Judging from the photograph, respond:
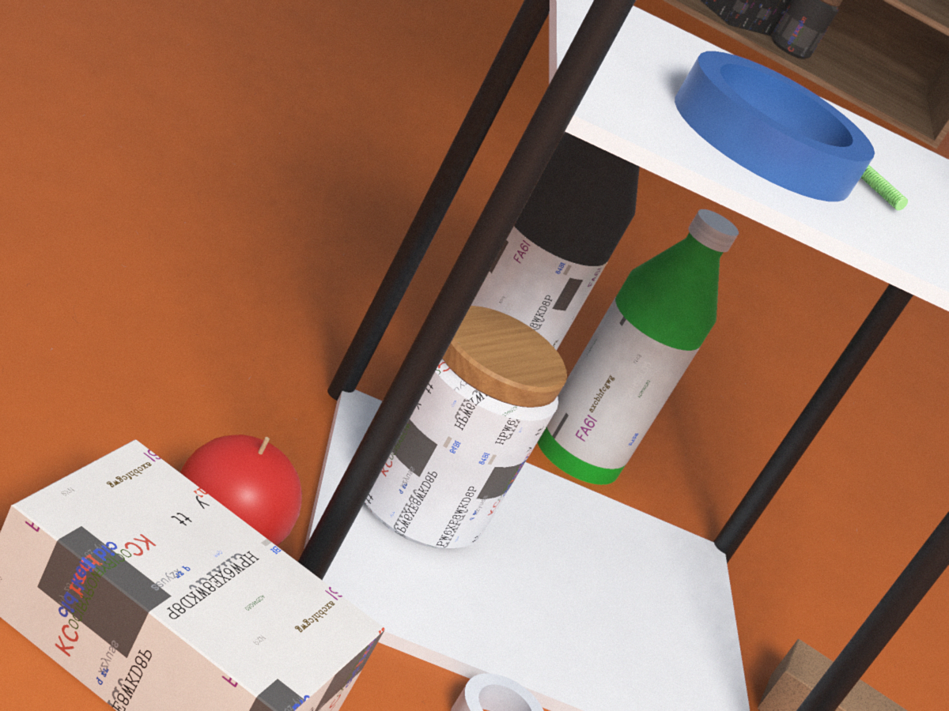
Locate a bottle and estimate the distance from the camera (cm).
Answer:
(638, 355), 107.4 cm

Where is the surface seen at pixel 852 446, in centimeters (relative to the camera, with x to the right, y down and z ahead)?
(31.8, 7.7, 137.0)

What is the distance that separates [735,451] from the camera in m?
1.265

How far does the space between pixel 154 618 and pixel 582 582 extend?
1.133ft

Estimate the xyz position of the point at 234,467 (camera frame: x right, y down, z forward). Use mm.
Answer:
(-126, 59, 853)

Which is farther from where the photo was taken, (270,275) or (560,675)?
(270,275)

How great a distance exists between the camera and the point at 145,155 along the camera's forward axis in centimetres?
122.6

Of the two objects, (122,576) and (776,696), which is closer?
(122,576)

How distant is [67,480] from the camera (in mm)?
781

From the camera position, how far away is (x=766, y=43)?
2.356m

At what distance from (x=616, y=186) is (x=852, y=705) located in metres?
0.347

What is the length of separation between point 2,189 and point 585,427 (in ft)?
1.391

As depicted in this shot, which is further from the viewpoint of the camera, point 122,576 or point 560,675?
point 560,675

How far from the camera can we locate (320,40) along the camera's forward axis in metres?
1.587

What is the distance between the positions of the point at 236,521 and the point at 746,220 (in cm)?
101.6

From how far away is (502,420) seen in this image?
2.989 feet

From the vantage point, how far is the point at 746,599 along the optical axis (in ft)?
3.588

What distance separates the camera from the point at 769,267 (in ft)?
5.359
